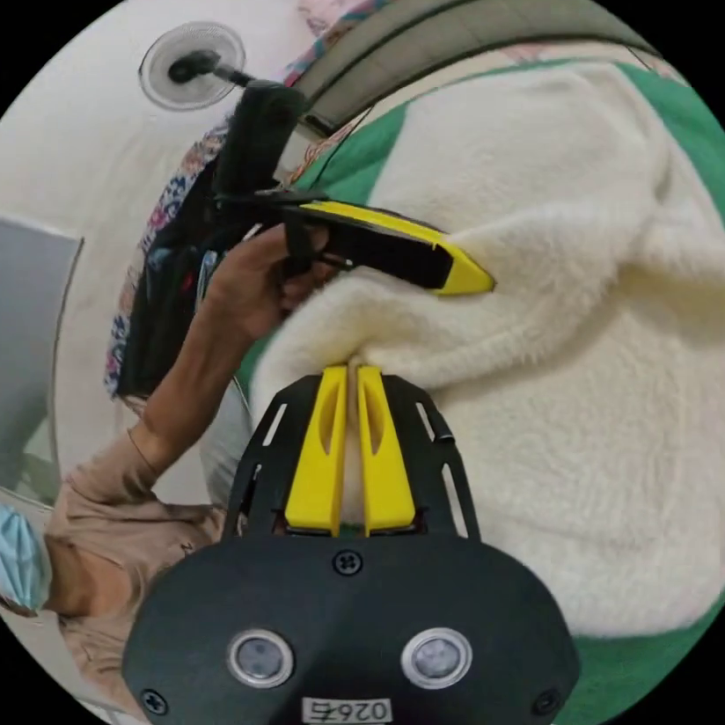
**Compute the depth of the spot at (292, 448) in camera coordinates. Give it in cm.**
The depth is 7.7 cm.

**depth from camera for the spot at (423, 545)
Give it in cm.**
Approximately 4.5 cm.

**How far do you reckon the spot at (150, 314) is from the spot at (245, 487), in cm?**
I'd say 92.0 cm.

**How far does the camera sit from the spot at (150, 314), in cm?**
Roughly 64.6 cm.

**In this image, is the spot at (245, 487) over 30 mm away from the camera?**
yep

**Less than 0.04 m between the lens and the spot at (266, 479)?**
nope

